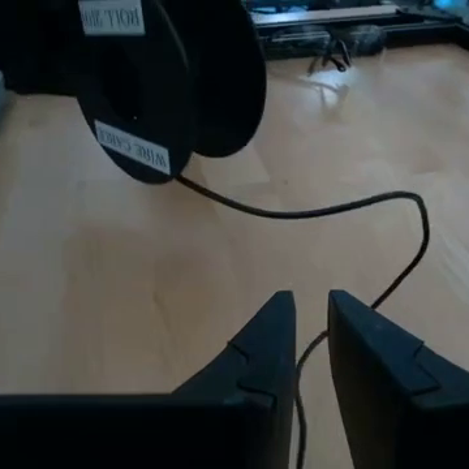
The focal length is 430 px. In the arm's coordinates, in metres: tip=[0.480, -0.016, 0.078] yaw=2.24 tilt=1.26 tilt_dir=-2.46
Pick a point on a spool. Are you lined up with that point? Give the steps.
Spool: pixel (172, 80)
Going straight down, the gripper lands at: (305, 449)
Offset right in the picture ≈ -0.039 m
Offset up in the picture ≈ 0.049 m
Picture right, in the arm's axes = (cos(yaw), sin(yaw)) = (cos(2.24), sin(2.24)) = (-0.620, 0.784)
Picture up, in the arm's axes = (-sin(yaw), cos(yaw)) = (-0.784, -0.620)
Move = offset right × picture right + offset up × picture up = -0.039 × (-0.620, 0.784) + 0.049 × (-0.784, -0.620) = (-0.014, -0.061) m
New position = tip + move = (0.480, -0.016) + (-0.014, -0.061) = (0.466, -0.077) m
Distance to move = √((-0.014)² + (-0.061)²) = 0.063 m
Lined up (within 0.02 m)? 0.063 ≥ 0.02, so no
